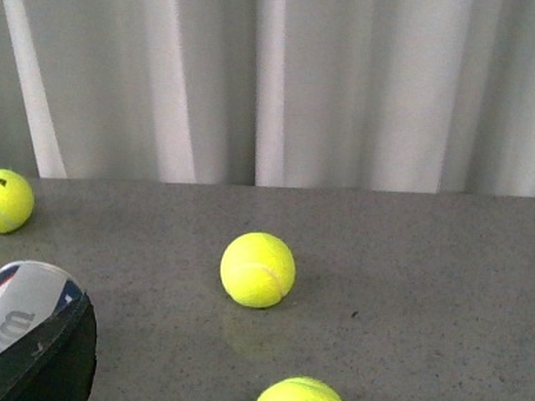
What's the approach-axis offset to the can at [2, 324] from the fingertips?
19.8 centimeters ahead.
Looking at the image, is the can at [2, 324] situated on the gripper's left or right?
I'd say left.
